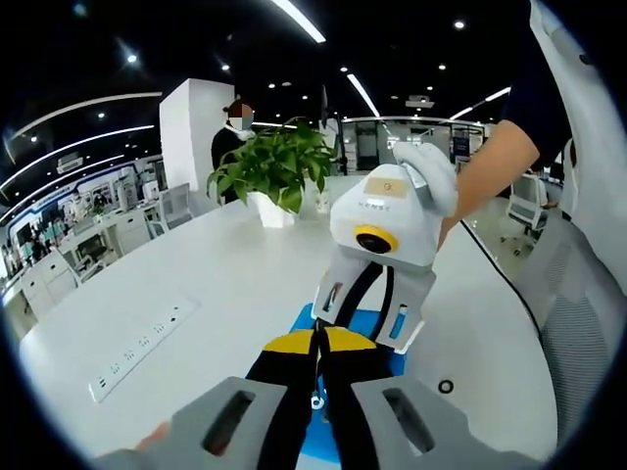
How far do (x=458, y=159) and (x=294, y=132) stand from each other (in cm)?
602.3

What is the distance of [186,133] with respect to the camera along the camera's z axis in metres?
2.359

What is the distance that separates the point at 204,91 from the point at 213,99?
23.1cm

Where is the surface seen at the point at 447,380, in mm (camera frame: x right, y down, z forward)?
(146, 163, 156)

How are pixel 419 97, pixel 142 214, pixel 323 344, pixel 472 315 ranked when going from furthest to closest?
pixel 419 97 → pixel 142 214 → pixel 472 315 → pixel 323 344

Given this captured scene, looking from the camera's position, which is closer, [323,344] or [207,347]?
[323,344]

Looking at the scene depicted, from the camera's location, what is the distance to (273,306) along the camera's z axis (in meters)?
0.319

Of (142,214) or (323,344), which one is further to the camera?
(142,214)

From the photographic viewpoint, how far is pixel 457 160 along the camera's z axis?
4.628 metres

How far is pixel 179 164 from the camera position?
102.79 inches

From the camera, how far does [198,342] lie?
0.243 meters

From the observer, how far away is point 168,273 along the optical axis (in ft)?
1.427

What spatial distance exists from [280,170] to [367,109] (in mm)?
5620

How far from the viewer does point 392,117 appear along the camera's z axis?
487.2 cm

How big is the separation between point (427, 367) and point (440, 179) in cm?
21.1

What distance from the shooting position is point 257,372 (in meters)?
0.063

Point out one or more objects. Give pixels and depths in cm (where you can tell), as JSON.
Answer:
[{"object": "mesh chair", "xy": [573, 313]}, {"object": "dark ceiling", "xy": [197, 40]}, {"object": "white pillar", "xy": [191, 128], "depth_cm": 232.8}, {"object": "socket strip", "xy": [142, 347]}, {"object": "potted plant", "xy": [275, 171], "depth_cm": 54.4}]

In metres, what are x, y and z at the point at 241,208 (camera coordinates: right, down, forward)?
(-0.395, -0.146, 1.017)
